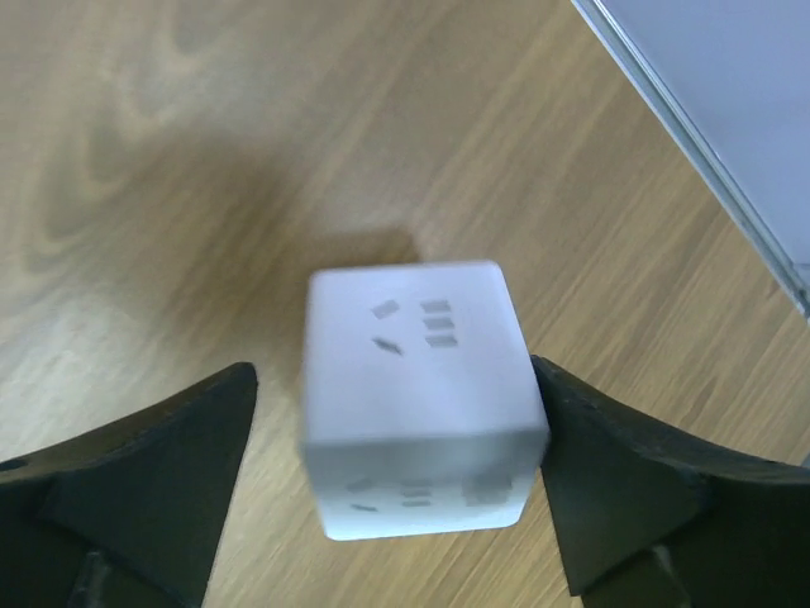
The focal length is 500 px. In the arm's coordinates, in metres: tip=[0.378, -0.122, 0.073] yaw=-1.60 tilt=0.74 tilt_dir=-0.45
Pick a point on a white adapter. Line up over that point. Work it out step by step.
White adapter: at (425, 433)
Spot straight below the gripper: (389, 372)
Offset right in the picture ≈ -0.004 m
Offset up in the picture ≈ -0.001 m
Picture right, in the arm's axes = (cos(yaw), sin(yaw)) = (cos(-1.60), sin(-1.60)) = (-0.029, -1.000)
Picture up, in the arm's axes = (-sin(yaw), cos(yaw)) = (1.000, -0.029)
Move = offset right * picture right + offset up * picture up = -0.004 * (-0.029, -1.000) + (-0.001) * (1.000, -0.029) = (-0.001, 0.004) m
Goal = tip + move = (0.378, -0.122) + (-0.001, 0.004) = (0.377, -0.118) m
Distance to move = sqrt((-0.001)^2 + 0.004^2) = 0.004 m
Lined up to begin with (within 0.02 m)? 0.004 < 0.02, so yes
